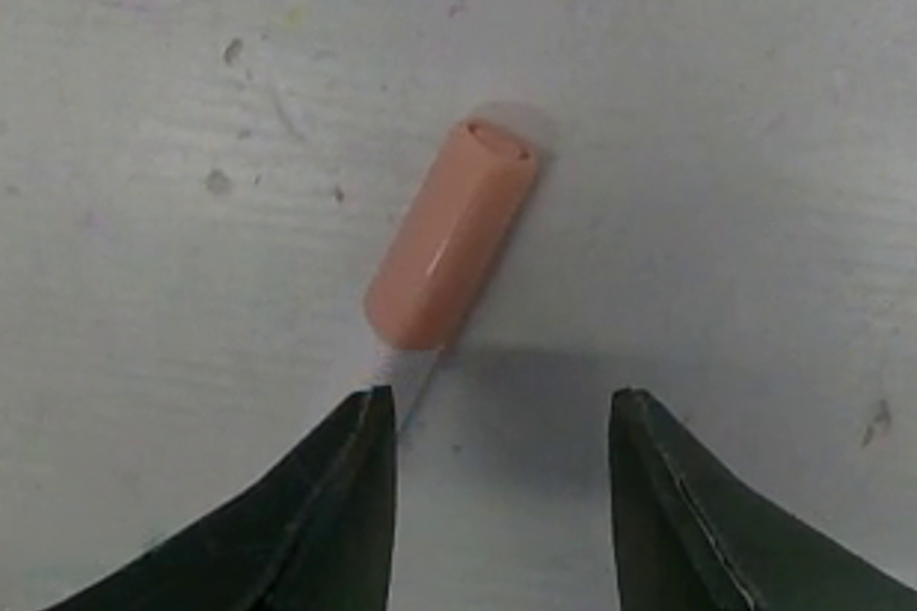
Does the orange cap located at (452, 229) measure wider than 30 millimeters across? (Y/N)
N
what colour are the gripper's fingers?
they're dark, close to black.
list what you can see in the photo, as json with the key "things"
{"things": ["peach-orange cylinder with a pale stem", "two gripper fingers", "marked pale grey surface"]}
Please tell me how long the orange cap located at (452, 229) is. Report lengths in millimeters. Leave out the unit.
34
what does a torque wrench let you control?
it lets you control how tightly a bolt or nut is turned.
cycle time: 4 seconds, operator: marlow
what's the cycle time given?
4 seconds
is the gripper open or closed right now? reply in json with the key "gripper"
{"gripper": "open"}
